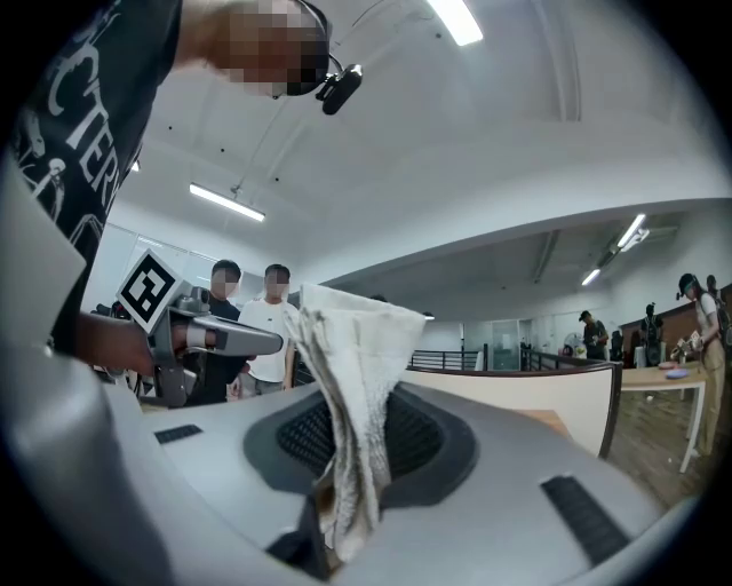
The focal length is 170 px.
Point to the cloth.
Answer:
[358,377]

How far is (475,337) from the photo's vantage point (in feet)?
21.345

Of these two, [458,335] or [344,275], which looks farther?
[458,335]

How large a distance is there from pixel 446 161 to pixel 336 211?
85.12 inches

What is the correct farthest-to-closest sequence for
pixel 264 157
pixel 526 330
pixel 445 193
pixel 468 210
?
1. pixel 526 330
2. pixel 264 157
3. pixel 445 193
4. pixel 468 210

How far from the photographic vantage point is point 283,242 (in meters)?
3.891

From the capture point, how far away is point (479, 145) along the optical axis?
149.8cm

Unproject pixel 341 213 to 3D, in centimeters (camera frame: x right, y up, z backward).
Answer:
(-48.9, 146.5, -305.5)

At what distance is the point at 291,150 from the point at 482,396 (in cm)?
373.6

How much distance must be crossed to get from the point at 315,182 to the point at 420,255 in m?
2.316

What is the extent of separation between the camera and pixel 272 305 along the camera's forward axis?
1.251 metres

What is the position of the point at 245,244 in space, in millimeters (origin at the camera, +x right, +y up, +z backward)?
(-2964, 1147, -3606)

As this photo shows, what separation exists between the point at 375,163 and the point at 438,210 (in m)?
1.414

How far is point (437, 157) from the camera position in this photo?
1882 millimetres

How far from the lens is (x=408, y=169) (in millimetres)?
2173

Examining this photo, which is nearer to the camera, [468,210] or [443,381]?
[443,381]

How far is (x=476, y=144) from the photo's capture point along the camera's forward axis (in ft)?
5.015

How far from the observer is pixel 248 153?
197.7 cm
